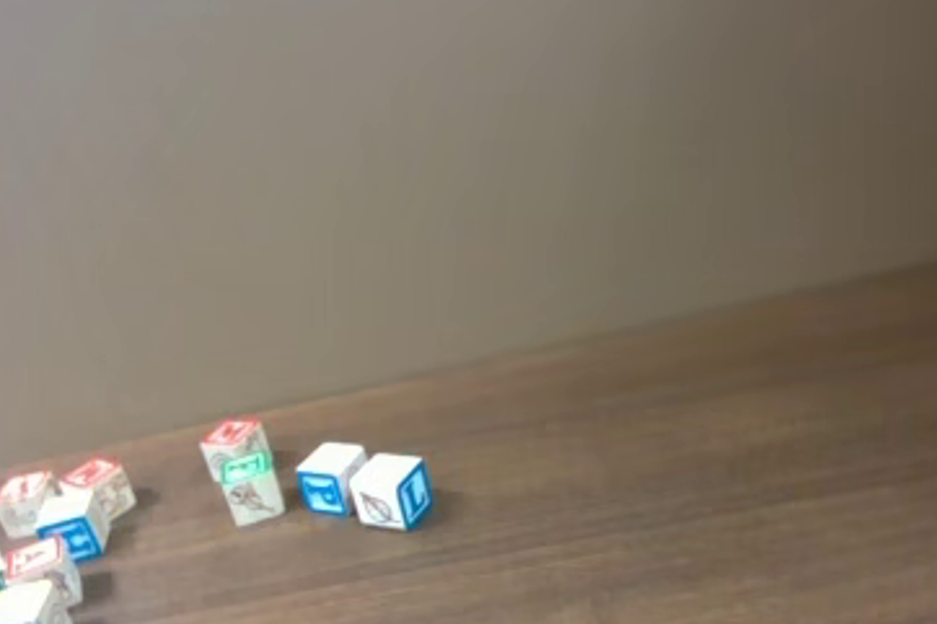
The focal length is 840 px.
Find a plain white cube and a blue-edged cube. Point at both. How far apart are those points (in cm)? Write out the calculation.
Plain white cube: pixel (392, 490), depth ≈ 44.9 cm
Blue-edged cube: pixel (335, 459), depth ≈ 48.8 cm
Difference across the image ≈ 3.8 cm
Depth difference = 48.8 - 44.9 = 3.9 cm
Straight-line distance = sqrt(difference across the image^2 + depth difference^2) = sqrt(3.8^2 + 3.9^2) = 5.4 cm
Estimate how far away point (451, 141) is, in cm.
57.1
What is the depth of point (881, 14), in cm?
55.9
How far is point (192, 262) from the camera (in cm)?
59.3
